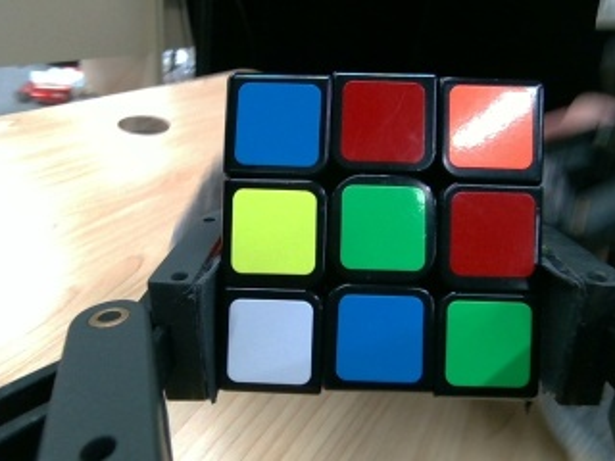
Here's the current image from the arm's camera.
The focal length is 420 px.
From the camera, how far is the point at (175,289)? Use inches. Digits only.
2.9

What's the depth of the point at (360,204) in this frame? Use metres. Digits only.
0.080

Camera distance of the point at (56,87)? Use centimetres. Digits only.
186.6

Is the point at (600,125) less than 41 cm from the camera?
Yep

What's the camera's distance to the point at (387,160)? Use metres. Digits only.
0.080

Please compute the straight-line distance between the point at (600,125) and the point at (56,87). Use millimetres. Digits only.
2169

